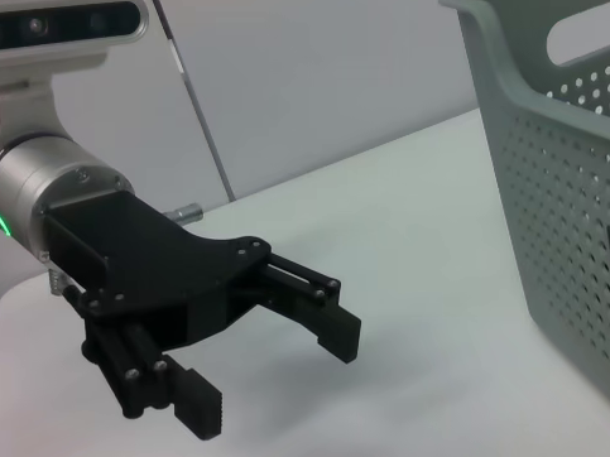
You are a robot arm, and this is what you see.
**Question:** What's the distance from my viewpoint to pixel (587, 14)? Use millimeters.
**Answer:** The camera is 719 millimetres from pixel (587, 14).

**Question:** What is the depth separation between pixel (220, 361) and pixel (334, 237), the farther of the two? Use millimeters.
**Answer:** Roughly 117 millimetres.

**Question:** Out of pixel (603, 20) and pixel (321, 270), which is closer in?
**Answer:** Pixel (321, 270) is closer to the camera.

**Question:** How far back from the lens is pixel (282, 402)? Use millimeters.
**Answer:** Its depth is about 443 millimetres.

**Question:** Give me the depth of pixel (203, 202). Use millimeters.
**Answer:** I'd say 772 millimetres.

